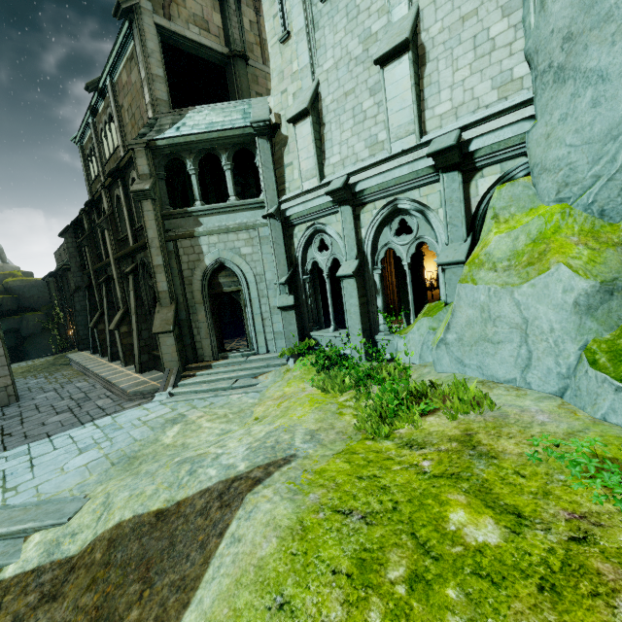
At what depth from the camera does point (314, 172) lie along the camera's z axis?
10195 millimetres

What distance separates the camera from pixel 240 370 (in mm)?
11742

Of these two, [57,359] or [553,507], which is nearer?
[553,507]

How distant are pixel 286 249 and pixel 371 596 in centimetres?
1047

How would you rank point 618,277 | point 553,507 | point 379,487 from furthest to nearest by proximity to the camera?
point 618,277 > point 379,487 > point 553,507

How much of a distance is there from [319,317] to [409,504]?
9.53m

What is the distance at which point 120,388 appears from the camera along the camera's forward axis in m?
12.1

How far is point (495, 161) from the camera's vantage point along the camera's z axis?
22.8ft

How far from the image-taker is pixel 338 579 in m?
2.89

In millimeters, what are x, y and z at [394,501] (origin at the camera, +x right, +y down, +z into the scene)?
(939, 2159, 3516)

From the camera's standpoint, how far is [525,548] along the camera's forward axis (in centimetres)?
269

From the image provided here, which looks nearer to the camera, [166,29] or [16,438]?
[16,438]

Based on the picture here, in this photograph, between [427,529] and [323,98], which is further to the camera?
[323,98]

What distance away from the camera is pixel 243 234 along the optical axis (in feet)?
39.8

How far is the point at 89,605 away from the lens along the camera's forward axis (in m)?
3.84

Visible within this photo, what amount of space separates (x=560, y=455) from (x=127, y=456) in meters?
8.30

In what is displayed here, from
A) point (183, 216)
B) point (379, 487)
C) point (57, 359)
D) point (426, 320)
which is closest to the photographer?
point (379, 487)

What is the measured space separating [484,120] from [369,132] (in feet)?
10.6

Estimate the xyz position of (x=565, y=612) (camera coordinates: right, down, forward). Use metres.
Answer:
(1.84, 2.19, 2.26)

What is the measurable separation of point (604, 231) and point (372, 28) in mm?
8025

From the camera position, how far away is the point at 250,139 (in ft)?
38.9

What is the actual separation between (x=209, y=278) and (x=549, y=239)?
10.7 metres

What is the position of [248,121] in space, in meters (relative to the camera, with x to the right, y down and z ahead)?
(-2.37, -7.15, 11.76)
